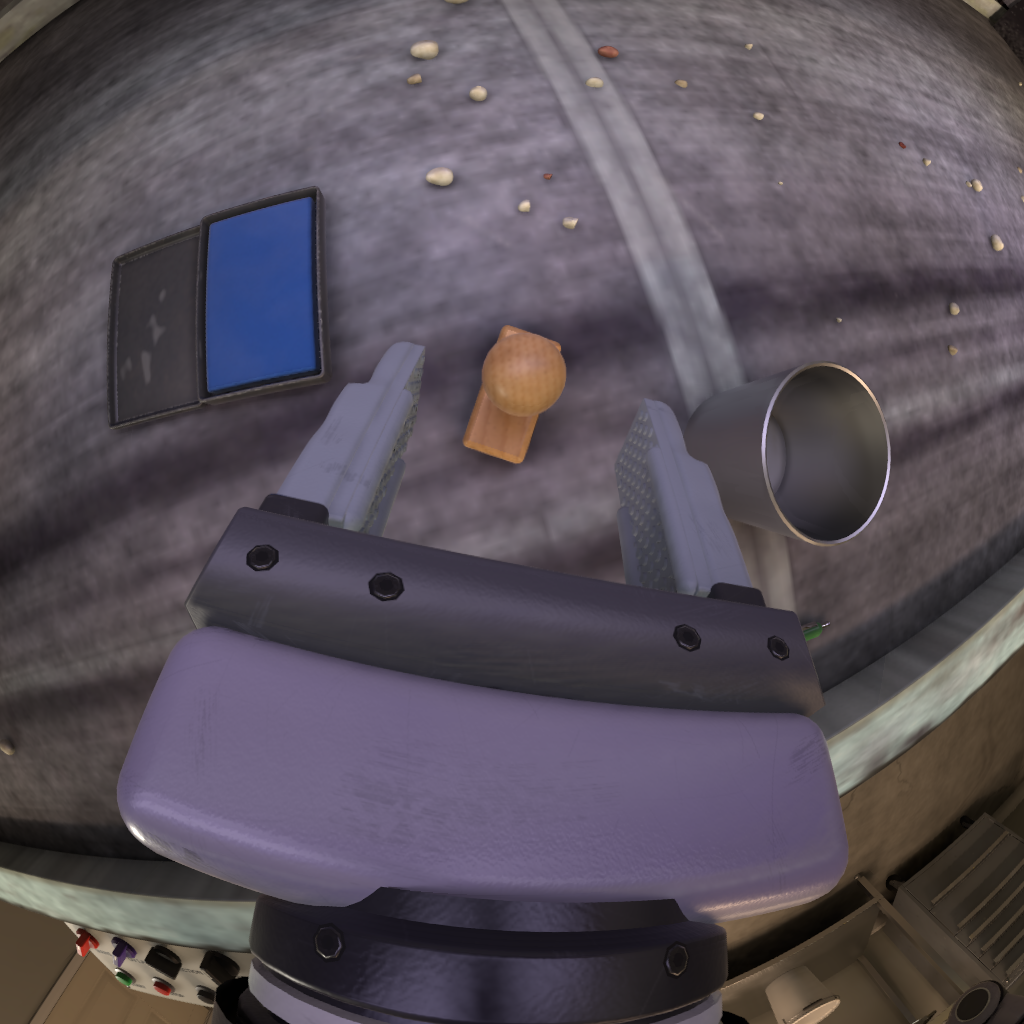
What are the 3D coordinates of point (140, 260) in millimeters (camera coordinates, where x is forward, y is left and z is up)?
(207, 225, 152)

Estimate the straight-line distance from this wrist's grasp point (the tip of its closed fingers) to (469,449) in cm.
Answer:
9.3

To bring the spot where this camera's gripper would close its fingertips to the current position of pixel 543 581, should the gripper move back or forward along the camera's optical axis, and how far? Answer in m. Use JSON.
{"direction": "back", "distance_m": 0.081}

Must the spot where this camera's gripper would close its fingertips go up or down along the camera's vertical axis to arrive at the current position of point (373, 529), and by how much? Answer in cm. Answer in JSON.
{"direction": "down", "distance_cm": 3.7}

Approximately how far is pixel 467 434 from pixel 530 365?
2.68 inches

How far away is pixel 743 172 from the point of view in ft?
0.777

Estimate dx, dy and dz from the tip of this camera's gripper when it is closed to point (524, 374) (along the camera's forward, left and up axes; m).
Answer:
(0.013, 0.000, 0.015)

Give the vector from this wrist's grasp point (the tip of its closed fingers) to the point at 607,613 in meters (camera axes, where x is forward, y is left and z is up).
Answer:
(-0.083, -0.009, -0.047)

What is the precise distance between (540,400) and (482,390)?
59 mm

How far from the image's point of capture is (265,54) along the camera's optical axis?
19.9cm

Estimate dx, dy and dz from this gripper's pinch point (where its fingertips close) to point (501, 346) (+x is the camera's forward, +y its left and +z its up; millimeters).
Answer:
(17, 8, 26)

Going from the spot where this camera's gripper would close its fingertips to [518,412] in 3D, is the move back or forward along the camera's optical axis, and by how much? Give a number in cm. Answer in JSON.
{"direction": "forward", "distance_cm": 2.5}

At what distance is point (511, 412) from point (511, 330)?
0.064 meters

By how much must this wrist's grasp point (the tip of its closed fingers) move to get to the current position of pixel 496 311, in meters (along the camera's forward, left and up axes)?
(0.084, 0.012, 0.069)

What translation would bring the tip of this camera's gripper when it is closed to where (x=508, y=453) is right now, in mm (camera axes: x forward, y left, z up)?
(75, 6, -5)

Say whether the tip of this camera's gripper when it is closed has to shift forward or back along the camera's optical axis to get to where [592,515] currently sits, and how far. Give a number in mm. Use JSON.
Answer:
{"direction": "forward", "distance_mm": 98}

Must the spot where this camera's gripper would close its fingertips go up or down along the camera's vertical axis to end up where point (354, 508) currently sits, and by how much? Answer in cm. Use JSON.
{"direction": "down", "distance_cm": 3.2}

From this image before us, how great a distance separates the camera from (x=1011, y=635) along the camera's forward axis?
0.247 metres

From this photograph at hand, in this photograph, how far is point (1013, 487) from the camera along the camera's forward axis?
0.933 ft

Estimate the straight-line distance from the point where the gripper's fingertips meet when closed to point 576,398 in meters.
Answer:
0.099
